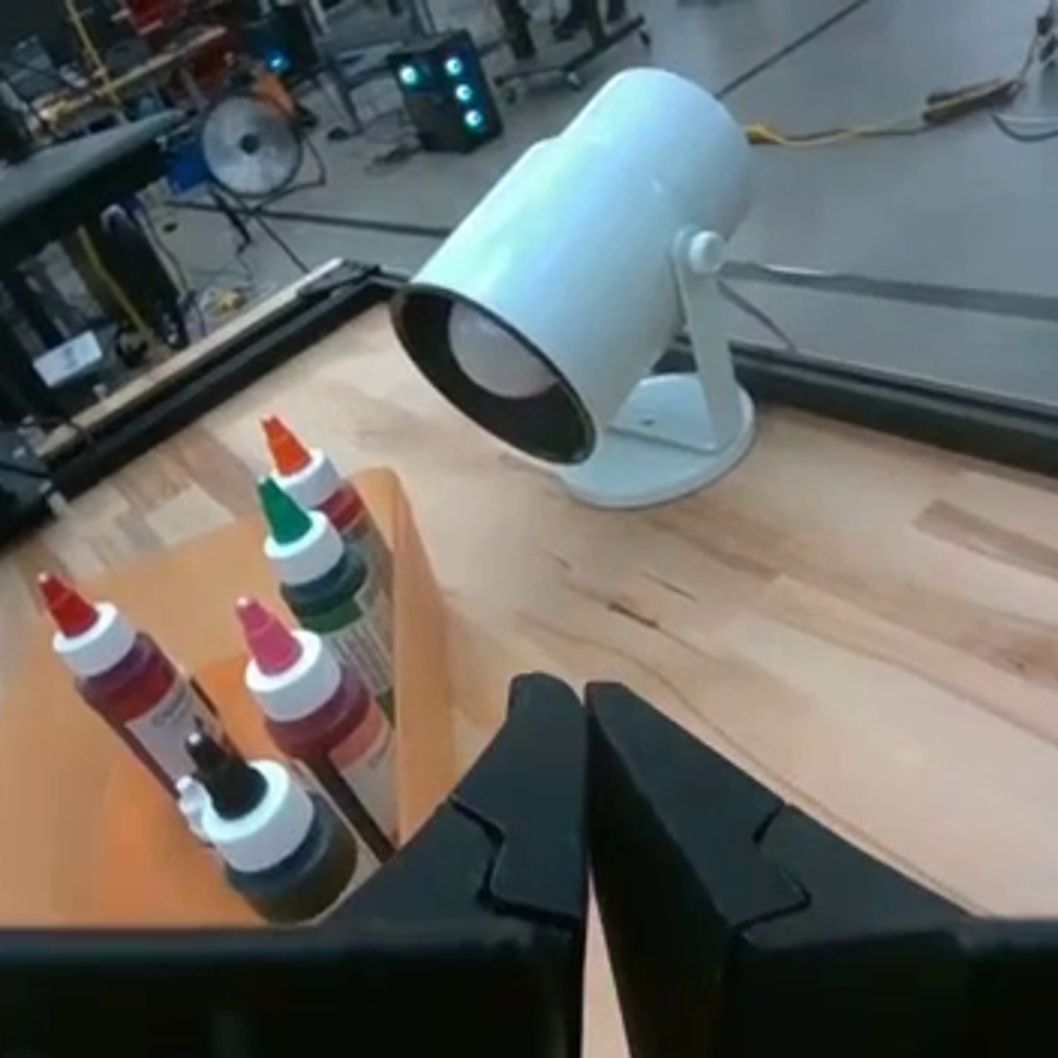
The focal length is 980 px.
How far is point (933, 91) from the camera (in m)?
3.114
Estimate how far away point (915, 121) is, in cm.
303.0
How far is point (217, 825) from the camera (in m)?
0.255
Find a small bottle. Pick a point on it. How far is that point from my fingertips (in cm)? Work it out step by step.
Where the fingertips would meet: pixel (583, 720), depth ≈ 10.9 cm
Small bottle: pixel (281, 840), depth ≈ 25.3 cm
Forward = object depth − fingertip depth = 25.3 − 10.9 = 14.4 cm
Right of the fingertips ≈ -6.4 cm
Down from the fingertips ≈ 5.6 cm
Total distance = √(forward² + right² + down²) = √(14.4² + (-6.4)² + 5.6²) = 16.7 cm
